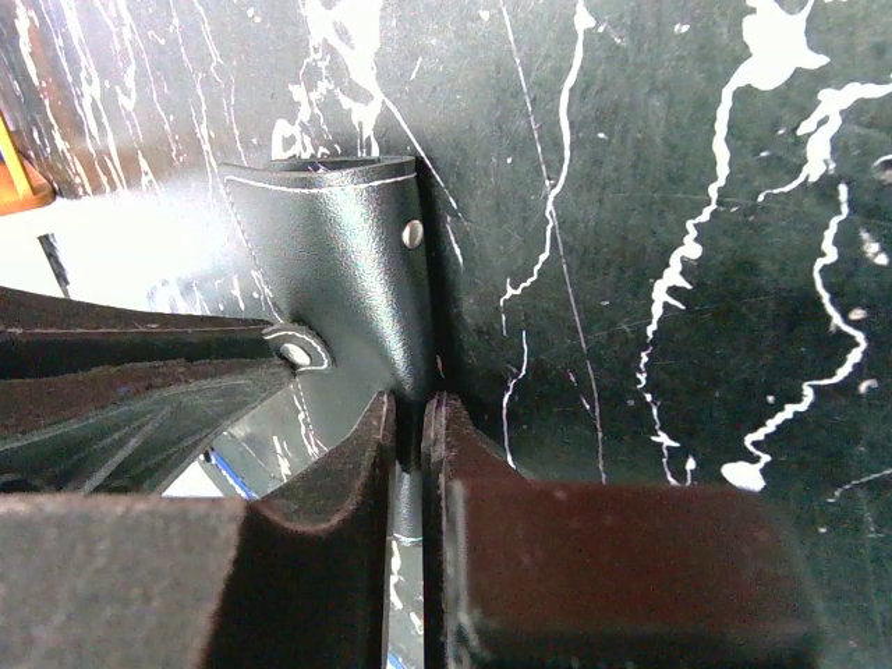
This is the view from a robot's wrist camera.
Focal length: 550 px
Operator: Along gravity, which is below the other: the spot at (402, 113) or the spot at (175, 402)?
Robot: The one that's lower is the spot at (402, 113).
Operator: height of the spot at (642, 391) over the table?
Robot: Measured up from the table, the spot at (642, 391) is at 0.000 m.
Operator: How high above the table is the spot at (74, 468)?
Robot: Measured up from the table, the spot at (74, 468) is at 0.085 m.
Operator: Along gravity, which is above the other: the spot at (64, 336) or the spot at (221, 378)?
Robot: Of the spot at (64, 336) and the spot at (221, 378), the spot at (64, 336) is higher.
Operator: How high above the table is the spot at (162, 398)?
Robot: Measured up from the table, the spot at (162, 398) is at 0.061 m.
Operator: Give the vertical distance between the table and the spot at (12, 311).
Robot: The spot at (12, 311) is 0.080 m above the table.
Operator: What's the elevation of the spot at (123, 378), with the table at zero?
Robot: The spot at (123, 378) is 0.067 m above the table.
